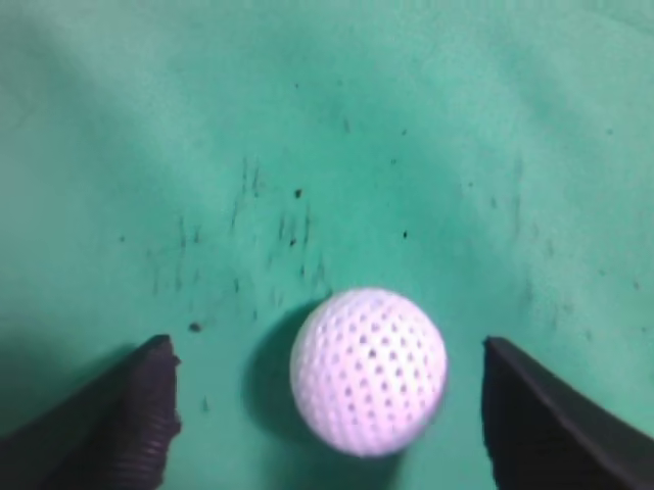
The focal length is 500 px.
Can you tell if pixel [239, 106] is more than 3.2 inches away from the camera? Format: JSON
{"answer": true}

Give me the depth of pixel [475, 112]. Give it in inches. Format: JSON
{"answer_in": 6.3}

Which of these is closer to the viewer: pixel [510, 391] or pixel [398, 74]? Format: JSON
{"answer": "pixel [510, 391]"}

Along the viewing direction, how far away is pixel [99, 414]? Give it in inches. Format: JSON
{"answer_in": 3.3}

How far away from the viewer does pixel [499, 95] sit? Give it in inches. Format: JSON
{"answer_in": 6.3}

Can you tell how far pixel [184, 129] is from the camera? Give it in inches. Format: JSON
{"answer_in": 6.1}

